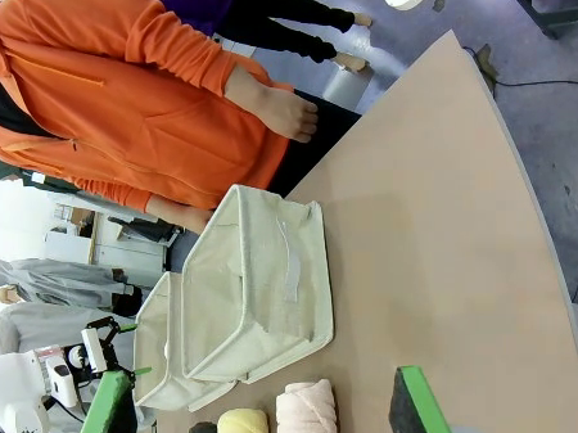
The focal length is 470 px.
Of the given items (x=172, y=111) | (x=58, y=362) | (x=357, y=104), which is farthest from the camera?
(x=357, y=104)

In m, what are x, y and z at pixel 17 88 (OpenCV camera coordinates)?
(-0.485, -0.244, 0.722)

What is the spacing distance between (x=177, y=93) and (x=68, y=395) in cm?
58.3

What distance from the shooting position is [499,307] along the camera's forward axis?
38.6 centimetres

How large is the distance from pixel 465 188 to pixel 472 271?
0.09m

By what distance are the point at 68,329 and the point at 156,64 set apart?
1.10 metres

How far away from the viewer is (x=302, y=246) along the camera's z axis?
0.65m

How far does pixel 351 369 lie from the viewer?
545 millimetres

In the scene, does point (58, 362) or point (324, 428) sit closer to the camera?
point (324, 428)

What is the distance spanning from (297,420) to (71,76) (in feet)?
2.22

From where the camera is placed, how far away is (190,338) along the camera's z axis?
773 mm

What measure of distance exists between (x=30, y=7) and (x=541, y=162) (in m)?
1.38

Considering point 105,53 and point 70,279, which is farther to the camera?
point 70,279

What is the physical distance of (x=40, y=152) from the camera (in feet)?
2.81

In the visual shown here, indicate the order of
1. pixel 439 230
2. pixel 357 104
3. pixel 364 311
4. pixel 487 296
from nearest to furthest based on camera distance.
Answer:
pixel 487 296, pixel 439 230, pixel 364 311, pixel 357 104

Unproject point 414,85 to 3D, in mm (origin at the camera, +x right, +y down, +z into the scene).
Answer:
(155, -165, 552)

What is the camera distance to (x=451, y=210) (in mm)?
462

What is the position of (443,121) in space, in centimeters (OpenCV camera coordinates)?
(17.3, -10.8, 49.6)

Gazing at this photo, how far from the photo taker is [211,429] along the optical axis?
2.551ft

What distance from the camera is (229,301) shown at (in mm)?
828

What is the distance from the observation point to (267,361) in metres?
0.65

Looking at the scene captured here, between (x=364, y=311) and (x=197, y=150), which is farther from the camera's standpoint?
(x=197, y=150)

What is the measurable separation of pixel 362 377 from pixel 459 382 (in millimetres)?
147
